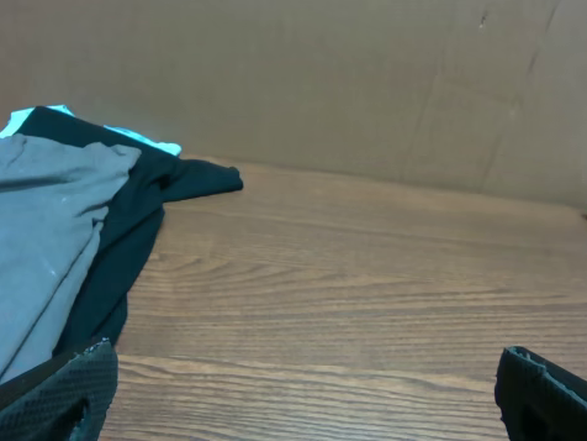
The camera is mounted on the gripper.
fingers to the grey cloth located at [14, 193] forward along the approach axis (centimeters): 26.9
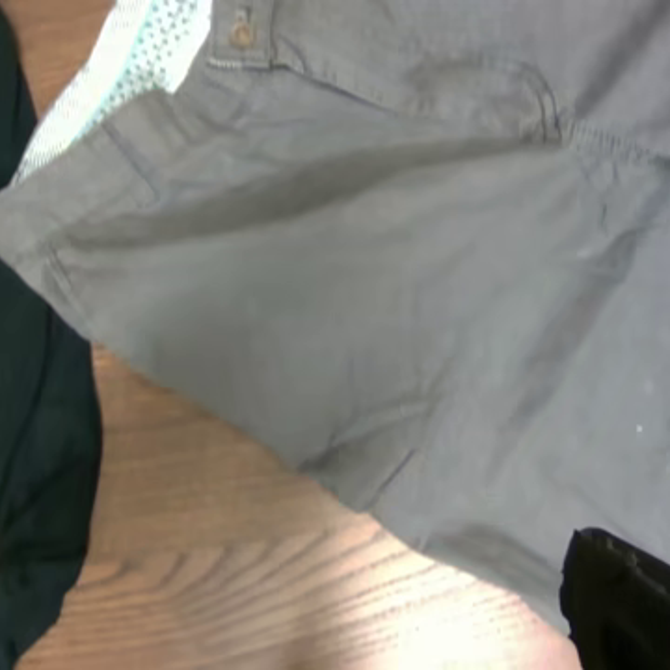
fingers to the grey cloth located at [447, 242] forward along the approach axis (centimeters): 28.1
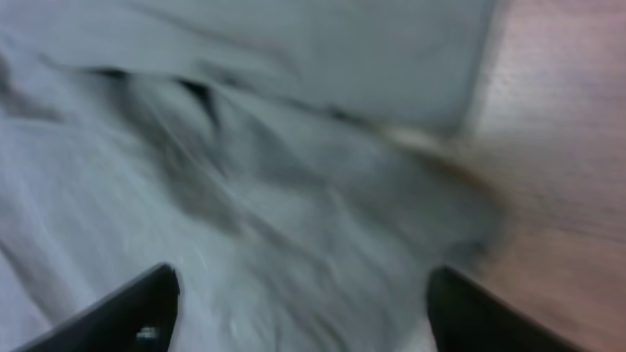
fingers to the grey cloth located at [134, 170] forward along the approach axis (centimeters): 10.6
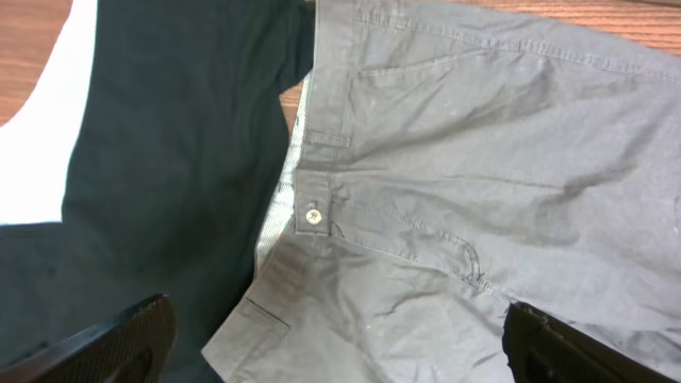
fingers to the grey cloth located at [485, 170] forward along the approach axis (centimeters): 27.8
